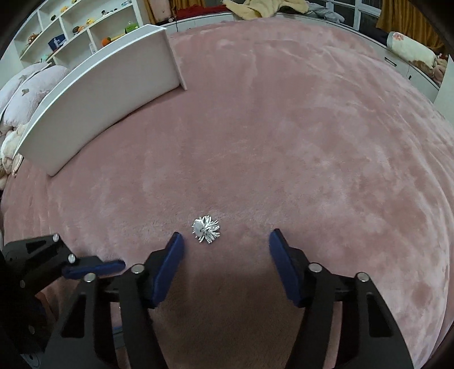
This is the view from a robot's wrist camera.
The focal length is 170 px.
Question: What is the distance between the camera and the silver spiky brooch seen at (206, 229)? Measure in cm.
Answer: 12

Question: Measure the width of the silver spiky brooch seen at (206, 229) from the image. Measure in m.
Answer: 0.02

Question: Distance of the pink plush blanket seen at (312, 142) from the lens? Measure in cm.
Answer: 14

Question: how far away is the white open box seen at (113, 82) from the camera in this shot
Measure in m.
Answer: 0.16

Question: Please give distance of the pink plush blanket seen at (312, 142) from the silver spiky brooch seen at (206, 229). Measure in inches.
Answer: 5

